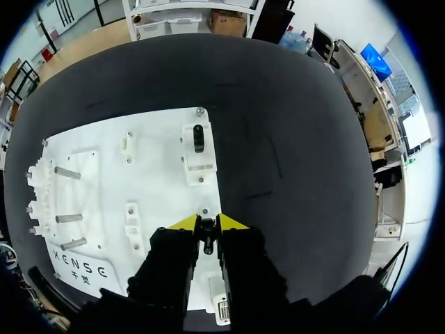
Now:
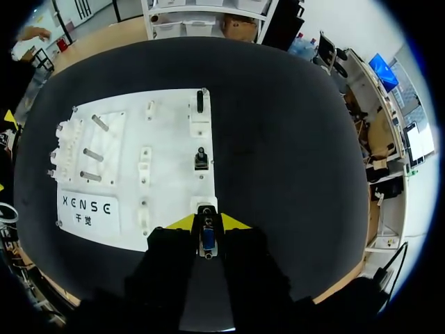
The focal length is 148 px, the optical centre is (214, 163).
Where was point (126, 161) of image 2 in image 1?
[109, 220]
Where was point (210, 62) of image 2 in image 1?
[203, 68]
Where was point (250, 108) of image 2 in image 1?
[262, 132]
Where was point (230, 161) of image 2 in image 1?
[243, 211]
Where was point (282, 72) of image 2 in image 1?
[290, 75]
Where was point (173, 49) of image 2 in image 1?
[155, 52]
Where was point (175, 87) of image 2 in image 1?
[159, 107]
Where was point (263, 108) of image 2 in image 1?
[278, 128]
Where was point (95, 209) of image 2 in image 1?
[89, 270]
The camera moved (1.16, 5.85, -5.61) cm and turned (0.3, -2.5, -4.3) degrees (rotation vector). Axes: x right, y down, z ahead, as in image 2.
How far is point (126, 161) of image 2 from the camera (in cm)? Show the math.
Same point in image 1: (109, 220)
Lens distortion: too large to triangulate
Estimated depth ≈ 18.3 cm
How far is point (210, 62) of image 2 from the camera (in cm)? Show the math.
Same point in image 1: (203, 68)
Lens distortion: too large to triangulate
Estimated depth ≈ 25.7 cm
